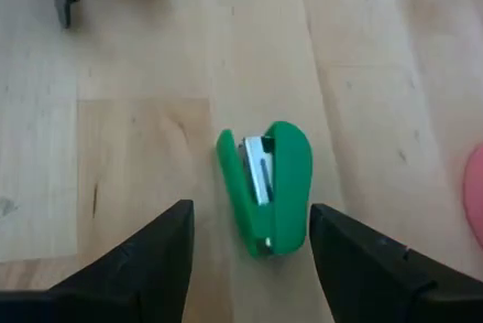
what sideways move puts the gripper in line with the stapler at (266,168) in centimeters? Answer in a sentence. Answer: Seen from the wrist camera, the stapler at (266,168) is offset from the fingertips by 0.4 centimetres right.
